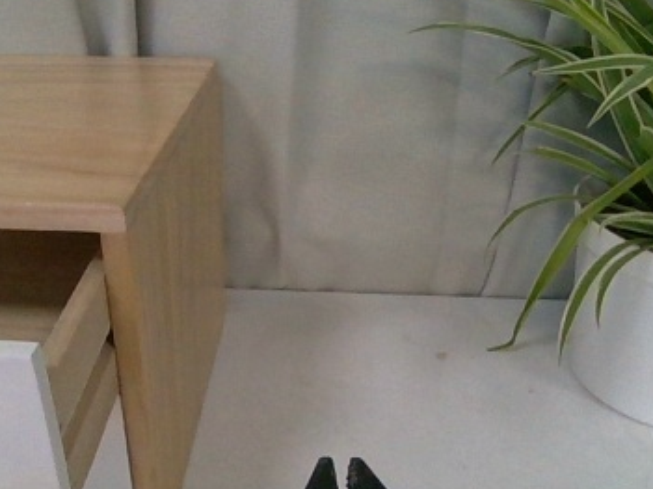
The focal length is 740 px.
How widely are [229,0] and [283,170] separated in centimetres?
12.9

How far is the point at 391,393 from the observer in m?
0.522

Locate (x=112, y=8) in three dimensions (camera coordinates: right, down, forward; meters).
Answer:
(-0.146, -0.160, 0.507)

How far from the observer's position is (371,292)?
0.638 m

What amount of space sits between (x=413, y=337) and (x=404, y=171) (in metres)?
0.128

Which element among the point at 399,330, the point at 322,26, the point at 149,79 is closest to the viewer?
the point at 149,79

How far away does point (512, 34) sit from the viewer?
53.0 cm

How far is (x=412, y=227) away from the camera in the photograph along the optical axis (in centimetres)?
60.5

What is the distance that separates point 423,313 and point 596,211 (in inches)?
7.00

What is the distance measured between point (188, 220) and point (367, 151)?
0.190 meters

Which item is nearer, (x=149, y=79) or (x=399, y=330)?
(x=149, y=79)

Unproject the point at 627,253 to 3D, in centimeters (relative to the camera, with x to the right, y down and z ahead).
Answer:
(16.8, 0.6, 43.0)

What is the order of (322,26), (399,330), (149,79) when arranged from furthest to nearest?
(399,330) > (322,26) > (149,79)

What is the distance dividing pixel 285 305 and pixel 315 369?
0.089m

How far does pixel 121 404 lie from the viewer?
329 mm

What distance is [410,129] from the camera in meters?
0.566

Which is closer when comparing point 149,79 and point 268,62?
point 149,79

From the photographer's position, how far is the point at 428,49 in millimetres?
539

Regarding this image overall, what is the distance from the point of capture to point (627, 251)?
1.489ft

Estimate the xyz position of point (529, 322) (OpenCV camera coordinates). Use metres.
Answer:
(0.162, 0.064, 0.606)

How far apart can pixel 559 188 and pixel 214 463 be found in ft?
1.064

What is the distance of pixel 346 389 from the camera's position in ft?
1.719
